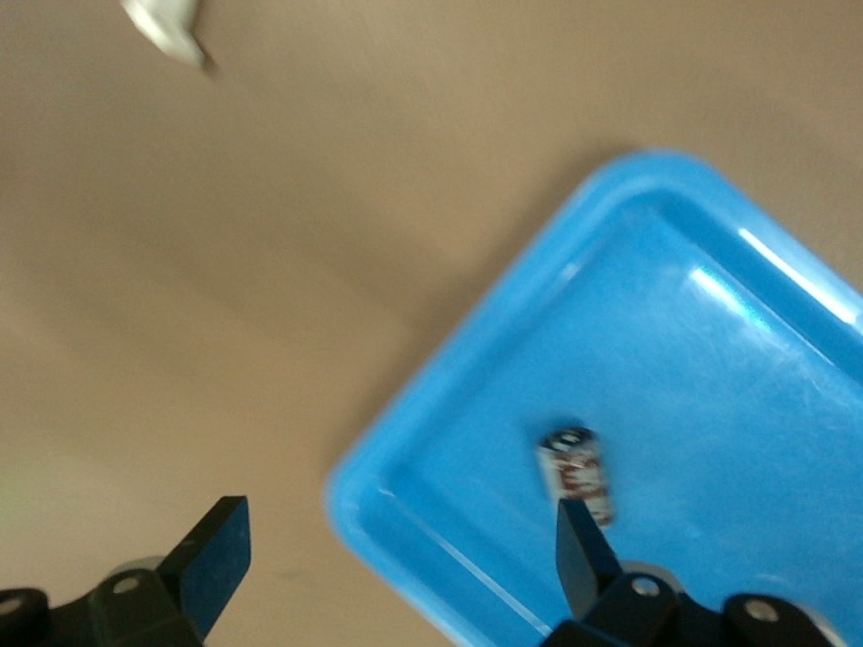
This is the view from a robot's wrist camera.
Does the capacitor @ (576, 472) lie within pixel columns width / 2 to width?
yes

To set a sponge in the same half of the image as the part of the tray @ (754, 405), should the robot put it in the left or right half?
right

